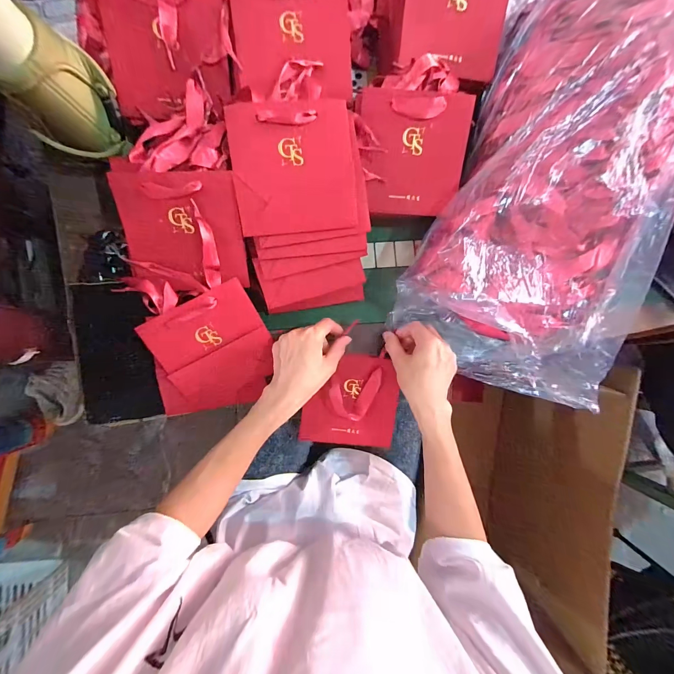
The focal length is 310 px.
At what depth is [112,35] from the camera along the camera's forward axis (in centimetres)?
36.0

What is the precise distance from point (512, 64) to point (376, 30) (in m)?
0.204

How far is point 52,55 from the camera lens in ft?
1.040

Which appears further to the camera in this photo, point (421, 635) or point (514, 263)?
point (514, 263)

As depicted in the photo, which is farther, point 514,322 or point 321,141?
point 514,322

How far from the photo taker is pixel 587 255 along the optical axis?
1.359 ft

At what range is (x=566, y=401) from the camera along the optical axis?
45.7 cm

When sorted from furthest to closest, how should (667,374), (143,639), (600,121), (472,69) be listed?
1. (667,374)
2. (472,69)
3. (600,121)
4. (143,639)

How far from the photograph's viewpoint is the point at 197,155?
0.351 m

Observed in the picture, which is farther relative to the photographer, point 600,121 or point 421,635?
point 600,121

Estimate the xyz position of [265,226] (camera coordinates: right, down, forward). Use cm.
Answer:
(-8.7, -13.5, 37.8)

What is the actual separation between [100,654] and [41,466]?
87.6cm

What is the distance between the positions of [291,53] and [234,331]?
35.3cm

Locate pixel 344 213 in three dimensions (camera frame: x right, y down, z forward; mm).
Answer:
(9, -152, 383)

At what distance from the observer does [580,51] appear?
1.207 feet

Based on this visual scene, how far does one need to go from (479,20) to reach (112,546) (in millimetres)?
761

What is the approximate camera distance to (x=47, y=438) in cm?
84.9

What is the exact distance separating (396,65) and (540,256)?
320mm

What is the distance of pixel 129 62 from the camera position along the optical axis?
373 mm

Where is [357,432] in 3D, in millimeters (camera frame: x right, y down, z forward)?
(31, 145, 471)

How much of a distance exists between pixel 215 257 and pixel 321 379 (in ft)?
0.670

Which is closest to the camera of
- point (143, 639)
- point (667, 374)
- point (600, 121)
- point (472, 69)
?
point (143, 639)

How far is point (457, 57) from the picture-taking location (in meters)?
0.427
